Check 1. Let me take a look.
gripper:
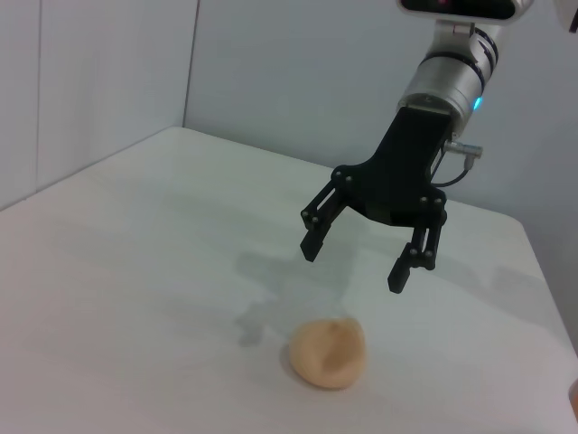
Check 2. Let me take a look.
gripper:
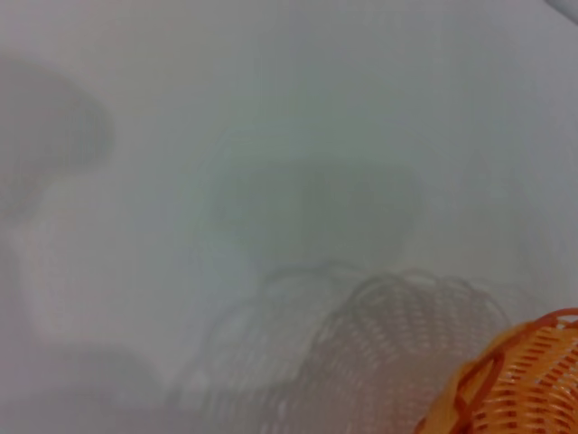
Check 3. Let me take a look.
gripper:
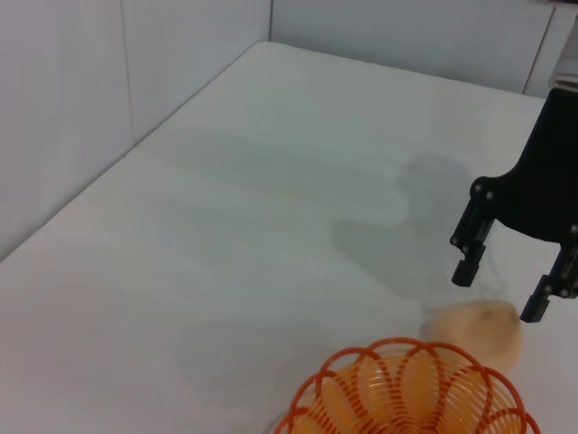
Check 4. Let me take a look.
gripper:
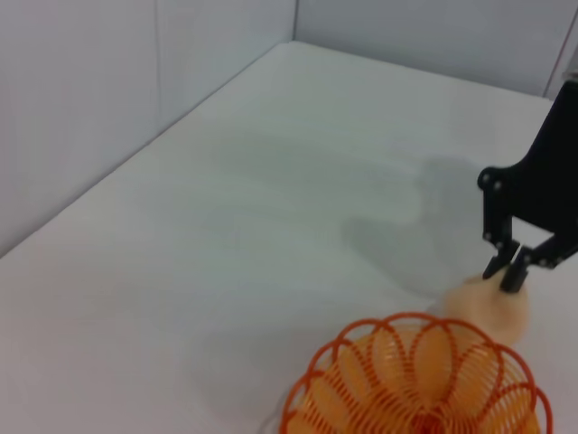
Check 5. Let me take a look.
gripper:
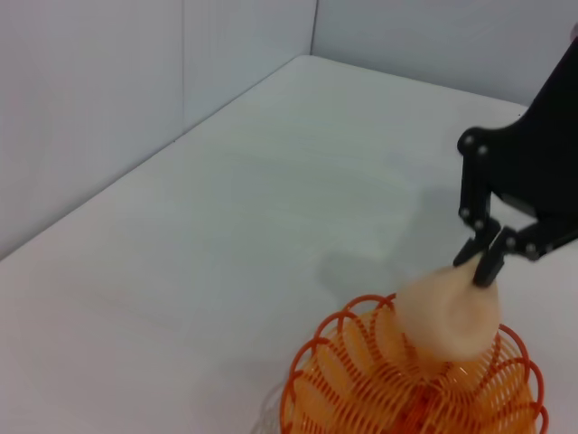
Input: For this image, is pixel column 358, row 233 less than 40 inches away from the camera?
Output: yes
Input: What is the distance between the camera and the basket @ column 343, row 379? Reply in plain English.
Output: I'd estimate 13.2 inches.
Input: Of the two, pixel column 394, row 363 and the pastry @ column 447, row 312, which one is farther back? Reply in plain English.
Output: I think pixel column 394, row 363.
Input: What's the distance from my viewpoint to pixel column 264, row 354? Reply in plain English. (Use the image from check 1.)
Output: Depth: 17.4 inches.
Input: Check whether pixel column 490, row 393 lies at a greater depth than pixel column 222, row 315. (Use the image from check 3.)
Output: no
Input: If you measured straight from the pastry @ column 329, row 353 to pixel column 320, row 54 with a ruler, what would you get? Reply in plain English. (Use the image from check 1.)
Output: roughly 21.1 inches
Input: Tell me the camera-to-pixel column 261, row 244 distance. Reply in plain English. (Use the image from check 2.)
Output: Somewhere near 8.6 inches.
